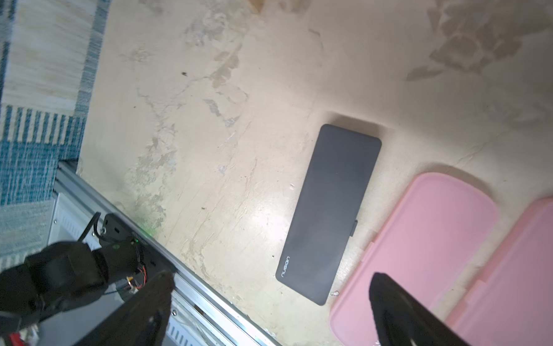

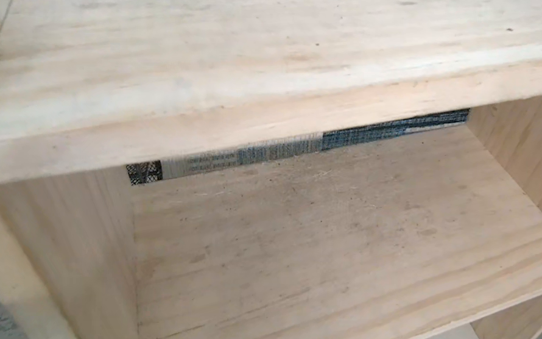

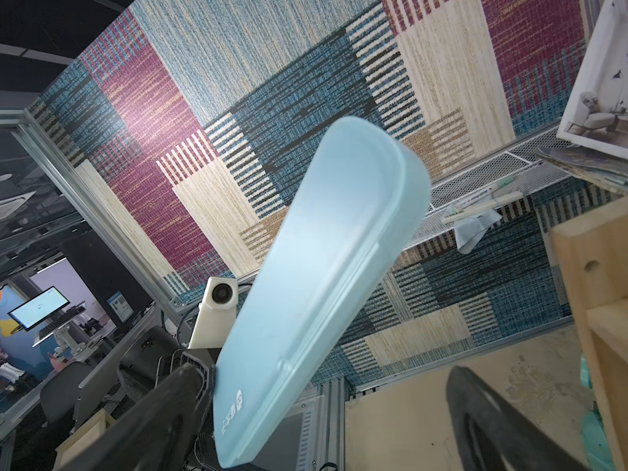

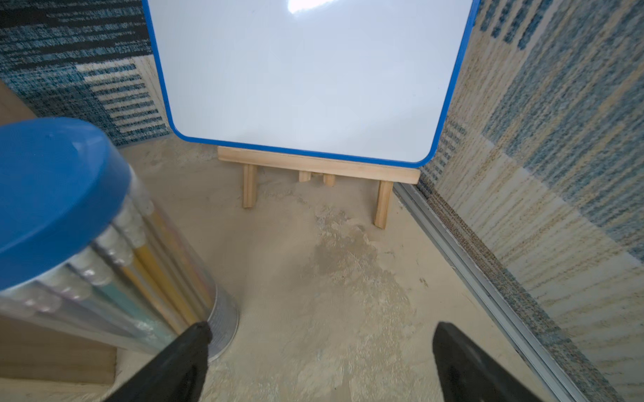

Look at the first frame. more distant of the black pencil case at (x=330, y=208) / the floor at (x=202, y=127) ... floor
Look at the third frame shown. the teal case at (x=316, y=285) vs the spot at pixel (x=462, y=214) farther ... spot at pixel (x=462, y=214)
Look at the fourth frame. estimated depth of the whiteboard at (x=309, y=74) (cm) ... 23.5
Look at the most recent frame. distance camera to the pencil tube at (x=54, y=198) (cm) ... 7.9
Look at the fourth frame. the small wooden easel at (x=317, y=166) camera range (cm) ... 26.4
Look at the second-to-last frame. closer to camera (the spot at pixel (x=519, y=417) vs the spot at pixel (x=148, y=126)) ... spot at pixel (x=519, y=417)
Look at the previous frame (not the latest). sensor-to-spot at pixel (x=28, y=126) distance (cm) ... 57.8
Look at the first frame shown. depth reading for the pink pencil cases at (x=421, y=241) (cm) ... 23.9
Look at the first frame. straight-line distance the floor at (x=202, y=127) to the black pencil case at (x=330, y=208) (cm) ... 23.4
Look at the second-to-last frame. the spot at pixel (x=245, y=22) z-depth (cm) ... 47.2
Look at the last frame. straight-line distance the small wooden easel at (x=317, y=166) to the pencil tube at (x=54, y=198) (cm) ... 20.6
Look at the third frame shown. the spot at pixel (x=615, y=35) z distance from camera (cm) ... 31.2
